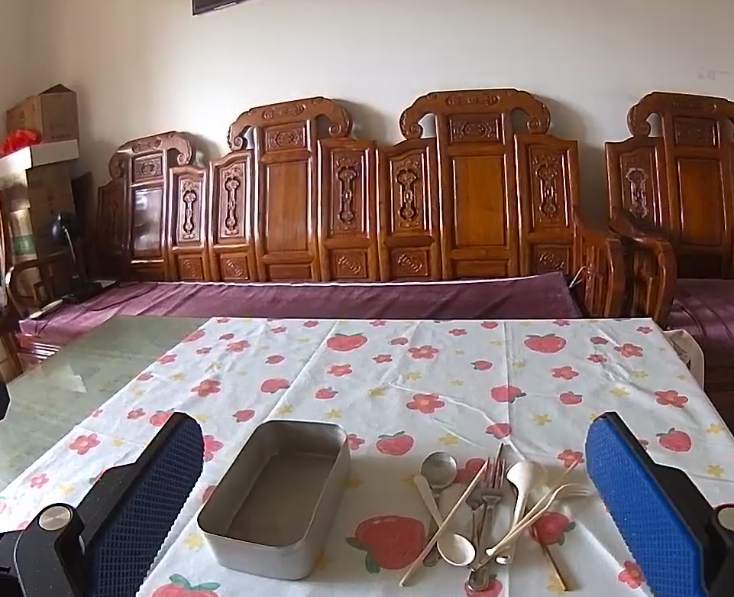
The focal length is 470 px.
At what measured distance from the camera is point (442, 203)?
157.4 cm

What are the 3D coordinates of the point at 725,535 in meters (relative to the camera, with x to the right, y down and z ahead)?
(0.062, 0.043, 0.057)

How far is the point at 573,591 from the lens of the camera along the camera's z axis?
346mm

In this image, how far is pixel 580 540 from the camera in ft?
1.32

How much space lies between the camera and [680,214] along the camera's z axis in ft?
4.38

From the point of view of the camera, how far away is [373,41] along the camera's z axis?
154.3 centimetres

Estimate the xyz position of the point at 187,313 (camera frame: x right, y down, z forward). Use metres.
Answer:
(-0.603, 0.050, 1.501)

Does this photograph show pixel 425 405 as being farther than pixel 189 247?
No

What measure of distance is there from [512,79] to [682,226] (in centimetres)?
78.7

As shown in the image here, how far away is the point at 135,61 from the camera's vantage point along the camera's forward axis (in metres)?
1.81

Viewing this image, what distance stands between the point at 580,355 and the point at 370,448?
421 millimetres

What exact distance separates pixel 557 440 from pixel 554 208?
43.16 inches

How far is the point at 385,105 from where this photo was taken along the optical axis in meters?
1.61

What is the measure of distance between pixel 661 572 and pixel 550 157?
1.58m

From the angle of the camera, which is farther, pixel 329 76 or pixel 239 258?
pixel 239 258

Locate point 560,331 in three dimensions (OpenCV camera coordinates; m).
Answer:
(0.379, 0.066, 0.871)

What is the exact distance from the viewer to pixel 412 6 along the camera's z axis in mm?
1463

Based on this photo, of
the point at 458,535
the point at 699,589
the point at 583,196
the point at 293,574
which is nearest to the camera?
the point at 699,589

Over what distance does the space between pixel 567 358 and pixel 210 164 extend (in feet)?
5.23

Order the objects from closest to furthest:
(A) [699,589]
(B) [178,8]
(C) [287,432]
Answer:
(A) [699,589] → (C) [287,432] → (B) [178,8]

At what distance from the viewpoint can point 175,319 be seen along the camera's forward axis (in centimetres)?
114.9

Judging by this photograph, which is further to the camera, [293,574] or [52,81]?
[52,81]

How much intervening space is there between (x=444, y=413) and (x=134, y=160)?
6.263 feet
